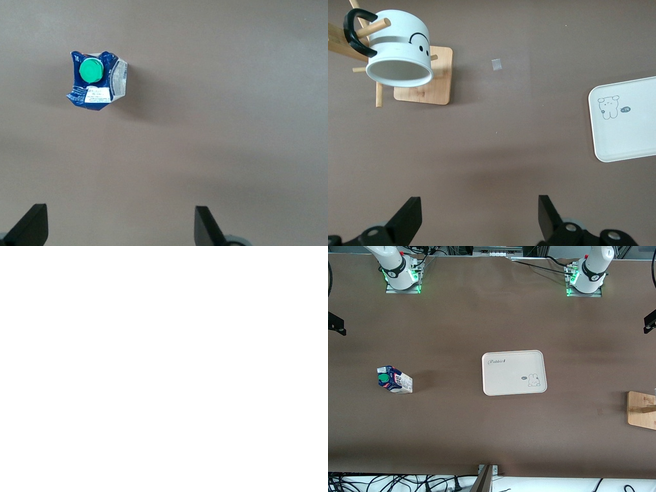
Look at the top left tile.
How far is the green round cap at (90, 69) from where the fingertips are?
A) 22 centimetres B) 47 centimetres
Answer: A
